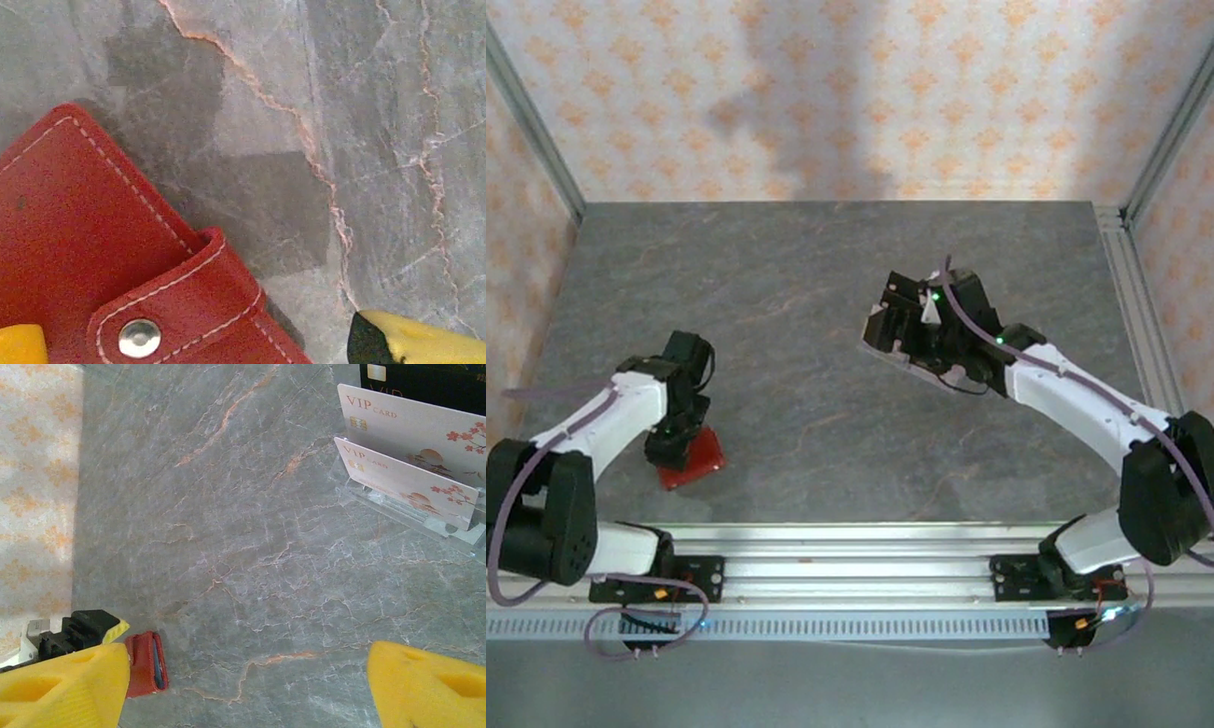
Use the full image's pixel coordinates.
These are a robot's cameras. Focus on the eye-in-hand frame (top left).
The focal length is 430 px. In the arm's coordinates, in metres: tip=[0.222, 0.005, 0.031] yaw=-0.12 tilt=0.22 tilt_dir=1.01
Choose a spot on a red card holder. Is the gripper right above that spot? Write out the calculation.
Red card holder: at (67, 274)
Spot straight below the gripper: (193, 319)
Error right in the picture ≈ -0.029 m
Error up in the picture ≈ 0.010 m
Picture right, in the arm's axes = (cos(yaw), sin(yaw)) = (cos(-0.12), sin(-0.12)) = (0.993, -0.120)
Picture up, in the arm's axes = (-sin(yaw), cos(yaw)) = (0.120, 0.993)
Move = error right · picture right + error up · picture up = -0.029 · (0.993, -0.120) + 0.010 · (0.120, 0.993) = (-0.028, 0.013) m
Goal = tip + move = (0.222, 0.005) + (-0.028, 0.013) = (0.194, 0.018) m
Length of the move = √((-0.028)² + 0.013²) = 0.031 m
Lined up (within 0.02 m)? 0.031 ≥ 0.02, so no
